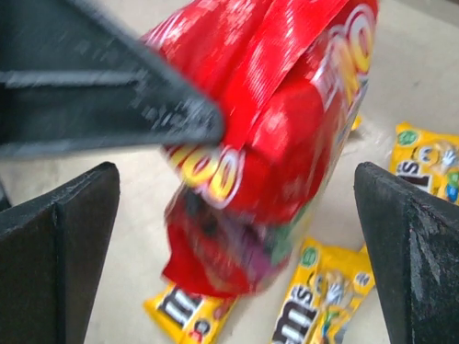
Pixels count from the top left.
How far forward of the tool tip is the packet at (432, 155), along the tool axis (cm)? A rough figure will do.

around 8 cm

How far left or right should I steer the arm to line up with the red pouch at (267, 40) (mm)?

right 11 mm

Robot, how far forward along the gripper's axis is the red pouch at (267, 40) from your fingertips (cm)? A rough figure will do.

around 3 cm

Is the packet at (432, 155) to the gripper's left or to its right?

right

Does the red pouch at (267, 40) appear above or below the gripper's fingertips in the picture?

above

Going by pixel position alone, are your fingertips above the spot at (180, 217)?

yes

